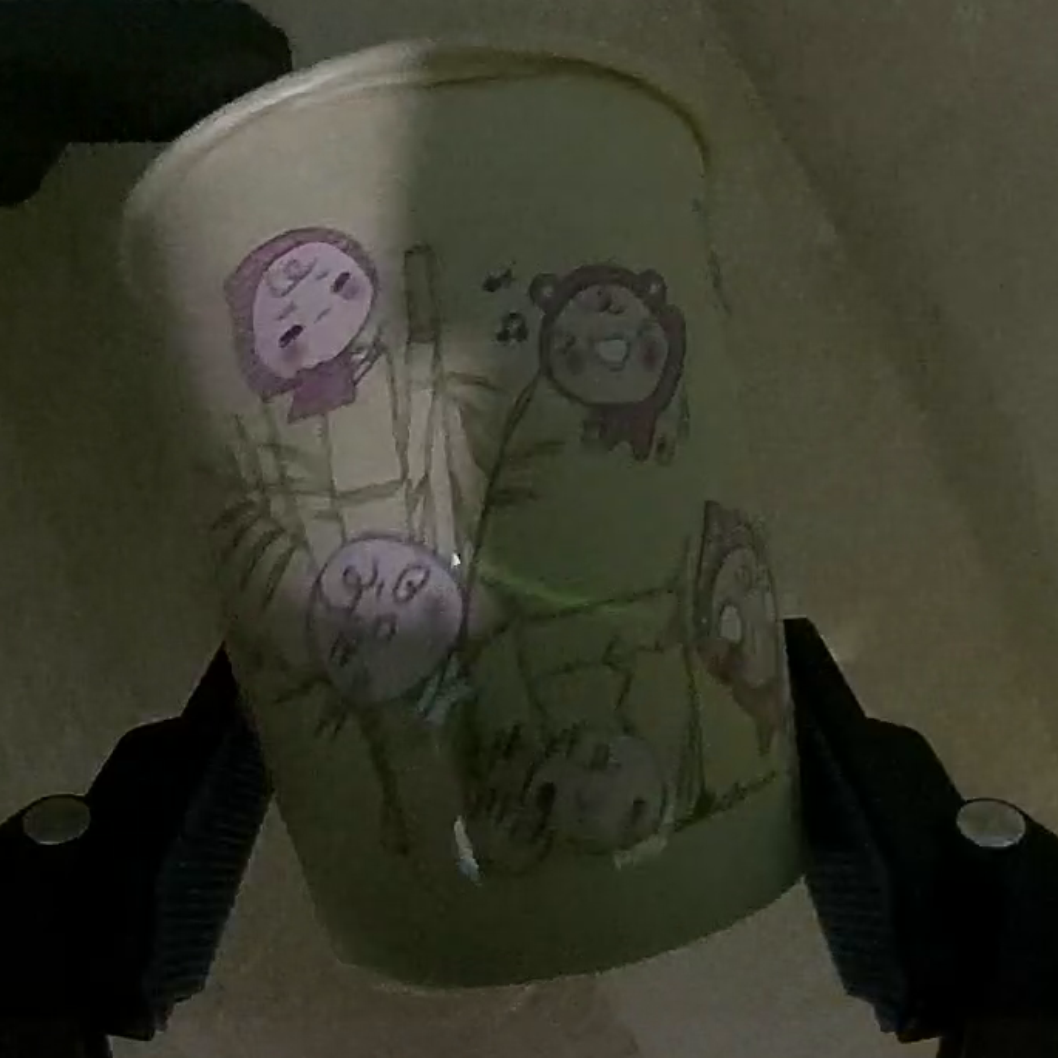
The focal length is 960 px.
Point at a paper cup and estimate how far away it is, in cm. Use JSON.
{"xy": [427, 286], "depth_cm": 7.3}
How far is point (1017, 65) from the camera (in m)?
0.166
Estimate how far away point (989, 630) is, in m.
0.157
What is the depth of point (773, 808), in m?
0.078
